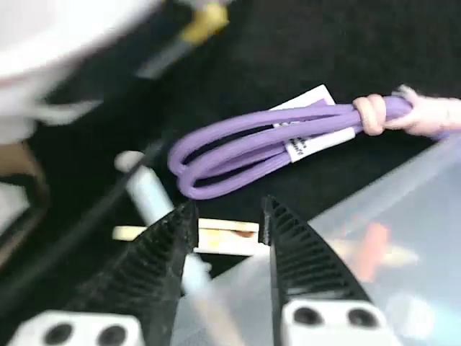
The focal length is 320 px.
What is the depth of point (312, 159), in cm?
15.5
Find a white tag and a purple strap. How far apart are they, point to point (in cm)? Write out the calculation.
White tag: at (300, 148), depth ≈ 14.2 cm
Purple strap: at (261, 148), depth ≈ 14.3 cm
Difference across the image ≈ 1.7 cm
Depth difference = 14.3 − 14.2 = 0.1 cm
Distance = √(difference across the image² + depth difference²) = √(1.7² + 0.1²) = 1.7 cm
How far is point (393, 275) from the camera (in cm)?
15.9
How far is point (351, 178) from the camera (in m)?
0.157
